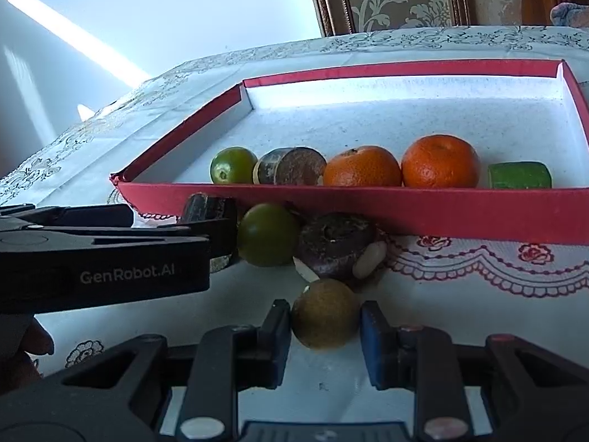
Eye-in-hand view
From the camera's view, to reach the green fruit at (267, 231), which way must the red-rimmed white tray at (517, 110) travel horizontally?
left

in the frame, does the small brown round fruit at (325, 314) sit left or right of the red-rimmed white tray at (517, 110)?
left

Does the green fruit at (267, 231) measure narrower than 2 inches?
Yes

